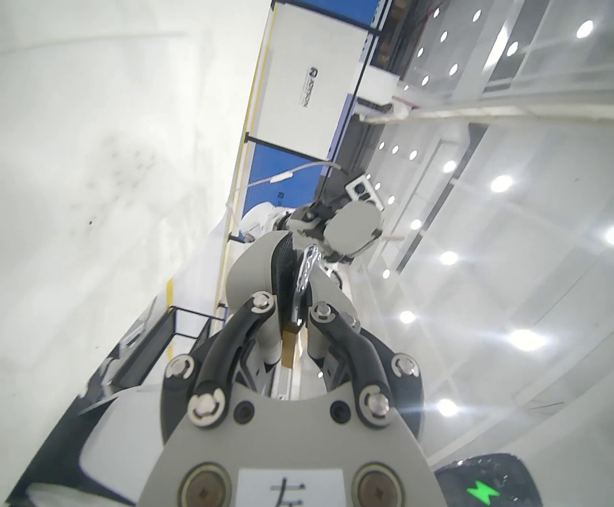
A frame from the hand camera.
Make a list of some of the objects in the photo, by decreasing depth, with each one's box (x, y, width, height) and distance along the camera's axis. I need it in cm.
- blue barrier panel: [243, 145, 79, 70], 327.8 cm
- white barrier panel: [250, 4, 116, 154], 238.7 cm
- blue barrier panel: [303, 0, 75, 24], 212.7 cm

